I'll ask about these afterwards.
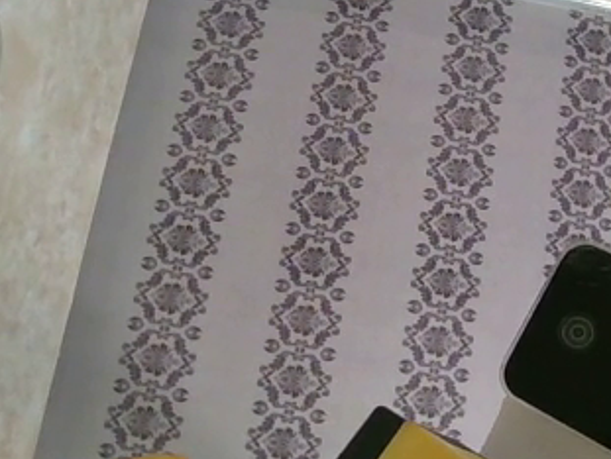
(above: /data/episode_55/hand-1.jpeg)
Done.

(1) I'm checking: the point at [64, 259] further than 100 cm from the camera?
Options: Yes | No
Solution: No
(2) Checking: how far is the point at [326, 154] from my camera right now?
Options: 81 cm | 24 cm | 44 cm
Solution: 81 cm
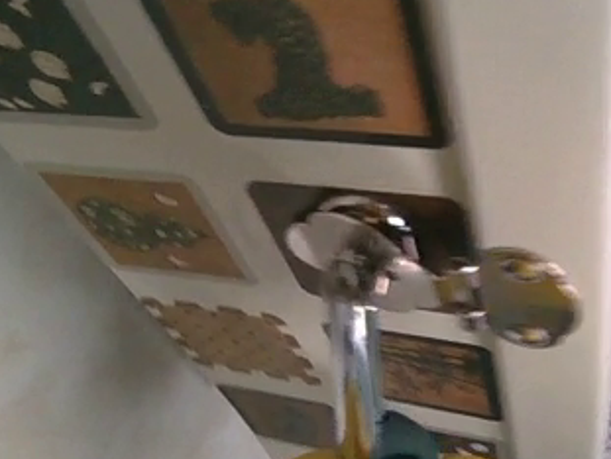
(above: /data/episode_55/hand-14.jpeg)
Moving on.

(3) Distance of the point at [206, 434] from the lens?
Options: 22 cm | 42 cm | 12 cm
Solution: 22 cm
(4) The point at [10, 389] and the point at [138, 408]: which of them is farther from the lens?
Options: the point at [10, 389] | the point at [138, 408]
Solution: the point at [138, 408]
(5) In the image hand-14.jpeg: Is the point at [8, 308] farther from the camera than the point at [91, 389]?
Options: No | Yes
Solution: No
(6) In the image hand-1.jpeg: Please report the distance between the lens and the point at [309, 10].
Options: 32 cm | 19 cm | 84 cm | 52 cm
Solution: 84 cm
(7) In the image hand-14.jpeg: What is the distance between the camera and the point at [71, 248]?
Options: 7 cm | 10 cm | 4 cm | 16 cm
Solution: 16 cm
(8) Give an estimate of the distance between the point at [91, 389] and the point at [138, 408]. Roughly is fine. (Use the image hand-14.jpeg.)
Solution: 2 cm
